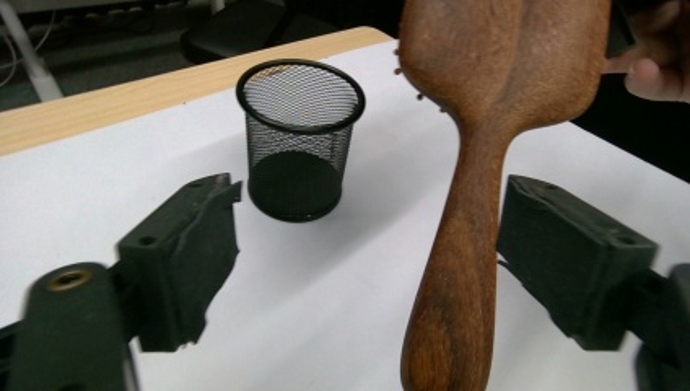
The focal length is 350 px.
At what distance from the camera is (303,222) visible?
29.3 cm

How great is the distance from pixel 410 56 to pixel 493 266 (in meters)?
0.082

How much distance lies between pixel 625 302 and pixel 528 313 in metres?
0.224

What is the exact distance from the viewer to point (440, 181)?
0.352 m

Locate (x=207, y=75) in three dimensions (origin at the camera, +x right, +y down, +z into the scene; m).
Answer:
(-0.177, -0.154, 0.451)

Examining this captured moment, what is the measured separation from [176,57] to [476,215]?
182.7 cm

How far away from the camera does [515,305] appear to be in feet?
0.892

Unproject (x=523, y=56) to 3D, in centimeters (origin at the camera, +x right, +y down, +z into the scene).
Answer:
(6.5, -5.1, 12.7)

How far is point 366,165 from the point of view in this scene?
35.1 cm

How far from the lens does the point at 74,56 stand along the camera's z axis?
4.918ft

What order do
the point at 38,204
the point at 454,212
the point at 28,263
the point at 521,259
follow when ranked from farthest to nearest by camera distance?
the point at 38,204 > the point at 28,263 > the point at 454,212 > the point at 521,259

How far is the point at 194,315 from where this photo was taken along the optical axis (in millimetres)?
77

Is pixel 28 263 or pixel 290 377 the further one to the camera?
pixel 28 263

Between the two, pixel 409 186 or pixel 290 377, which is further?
pixel 409 186

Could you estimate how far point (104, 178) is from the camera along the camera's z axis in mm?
293

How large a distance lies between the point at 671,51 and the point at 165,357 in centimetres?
32.9

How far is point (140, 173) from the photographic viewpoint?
30.3 cm

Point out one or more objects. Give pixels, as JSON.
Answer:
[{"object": "black mesh cup", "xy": [300, 137]}]
